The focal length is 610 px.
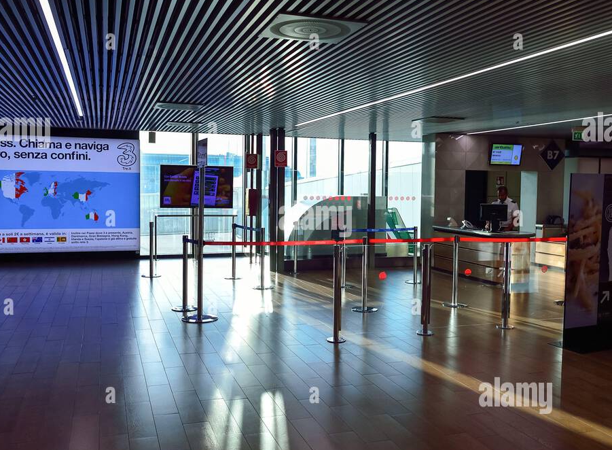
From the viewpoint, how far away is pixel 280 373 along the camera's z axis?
5.31 m

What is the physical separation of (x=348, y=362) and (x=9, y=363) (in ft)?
10.3

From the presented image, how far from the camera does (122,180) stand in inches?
567

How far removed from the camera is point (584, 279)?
20.0 ft

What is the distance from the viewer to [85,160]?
1415cm

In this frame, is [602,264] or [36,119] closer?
[602,264]

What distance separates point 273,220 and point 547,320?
21.5 feet

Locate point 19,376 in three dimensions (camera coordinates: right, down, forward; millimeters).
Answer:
(-2447, 1298, 5186)

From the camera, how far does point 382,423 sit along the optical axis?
413cm

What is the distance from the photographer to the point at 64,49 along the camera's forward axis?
21.2 ft

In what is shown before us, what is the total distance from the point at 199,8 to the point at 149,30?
835 millimetres

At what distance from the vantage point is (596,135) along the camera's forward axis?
14.0 metres

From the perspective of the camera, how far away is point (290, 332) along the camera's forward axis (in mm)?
6918

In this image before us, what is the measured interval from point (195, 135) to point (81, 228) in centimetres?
346

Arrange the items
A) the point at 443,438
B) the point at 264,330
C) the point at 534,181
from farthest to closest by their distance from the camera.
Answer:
1. the point at 534,181
2. the point at 264,330
3. the point at 443,438

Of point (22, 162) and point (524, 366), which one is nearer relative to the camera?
point (524, 366)

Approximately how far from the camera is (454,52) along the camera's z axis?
625 cm

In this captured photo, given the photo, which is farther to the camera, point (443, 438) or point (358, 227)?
point (358, 227)

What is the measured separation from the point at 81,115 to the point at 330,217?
17.5ft

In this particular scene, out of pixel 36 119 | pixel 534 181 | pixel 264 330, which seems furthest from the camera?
pixel 534 181

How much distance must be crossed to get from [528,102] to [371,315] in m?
4.35

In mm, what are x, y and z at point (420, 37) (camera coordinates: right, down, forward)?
(1062, -1732, 5690)

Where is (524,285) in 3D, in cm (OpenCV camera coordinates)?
(389, 108, 1077)
